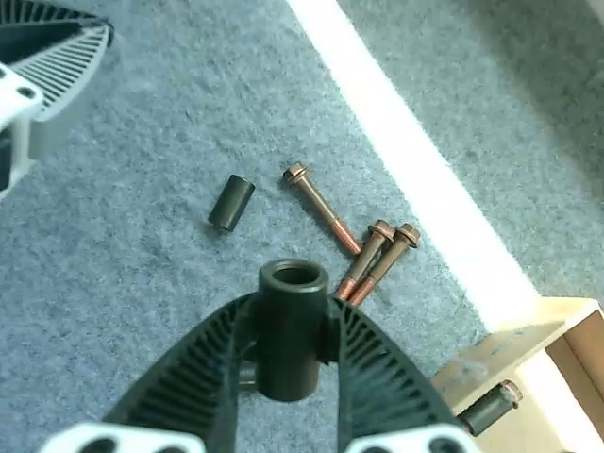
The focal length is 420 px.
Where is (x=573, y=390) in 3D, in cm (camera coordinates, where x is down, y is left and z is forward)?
(12.0, -19.2, 31.4)

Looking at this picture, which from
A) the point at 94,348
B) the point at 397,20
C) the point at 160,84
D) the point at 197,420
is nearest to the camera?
the point at 197,420

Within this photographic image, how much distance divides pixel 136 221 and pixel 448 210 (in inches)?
8.53

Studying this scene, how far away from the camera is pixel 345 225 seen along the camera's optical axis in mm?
297

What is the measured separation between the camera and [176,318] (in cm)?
26.8

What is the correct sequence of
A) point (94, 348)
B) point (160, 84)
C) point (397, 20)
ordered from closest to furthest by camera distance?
point (94, 348) < point (160, 84) < point (397, 20)

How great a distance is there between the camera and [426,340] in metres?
0.298

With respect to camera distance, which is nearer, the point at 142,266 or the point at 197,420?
the point at 197,420

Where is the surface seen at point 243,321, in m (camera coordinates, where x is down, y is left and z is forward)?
(0.025, 0.018, 0.112)

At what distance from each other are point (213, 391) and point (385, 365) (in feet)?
0.122

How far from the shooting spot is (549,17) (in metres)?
0.354

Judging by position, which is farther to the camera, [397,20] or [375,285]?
[397,20]

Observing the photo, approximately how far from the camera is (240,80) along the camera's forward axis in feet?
0.968

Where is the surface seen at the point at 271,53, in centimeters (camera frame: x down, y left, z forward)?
(-12.3, 2.9, 30.1)

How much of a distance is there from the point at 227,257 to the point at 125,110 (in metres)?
0.115

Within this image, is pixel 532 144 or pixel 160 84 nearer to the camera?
pixel 160 84

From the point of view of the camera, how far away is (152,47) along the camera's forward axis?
285 millimetres

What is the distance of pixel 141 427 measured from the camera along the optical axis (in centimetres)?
7.7

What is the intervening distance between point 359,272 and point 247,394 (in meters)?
0.106

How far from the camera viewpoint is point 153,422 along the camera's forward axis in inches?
3.08

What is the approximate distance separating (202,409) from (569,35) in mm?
410

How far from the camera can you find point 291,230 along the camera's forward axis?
289 millimetres

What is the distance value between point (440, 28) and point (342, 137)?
0.122 m
